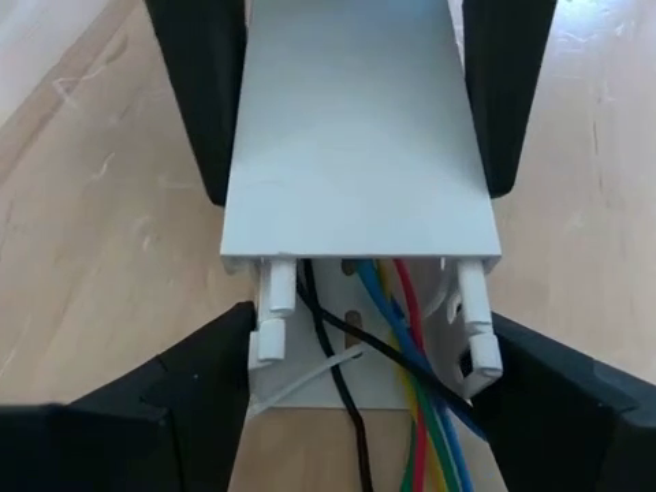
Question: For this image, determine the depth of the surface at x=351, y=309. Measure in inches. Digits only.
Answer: 4.9

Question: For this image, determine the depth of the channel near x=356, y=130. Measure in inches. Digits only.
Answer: 3.6

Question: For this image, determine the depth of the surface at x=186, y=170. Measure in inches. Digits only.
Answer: 5.7

